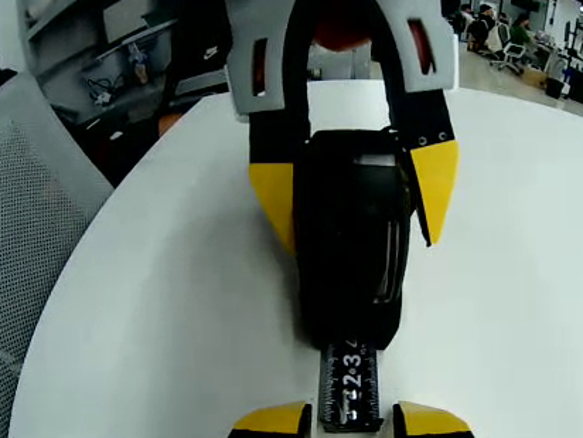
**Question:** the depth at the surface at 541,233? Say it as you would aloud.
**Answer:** Seventeen centimetres

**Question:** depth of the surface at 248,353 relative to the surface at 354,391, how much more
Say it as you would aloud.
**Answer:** Three centimetres

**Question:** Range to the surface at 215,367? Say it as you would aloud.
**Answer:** Fourteen centimetres

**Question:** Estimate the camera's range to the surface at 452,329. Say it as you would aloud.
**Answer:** Thirteen centimetres

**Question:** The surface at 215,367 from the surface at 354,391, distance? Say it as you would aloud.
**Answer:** Seven centimetres

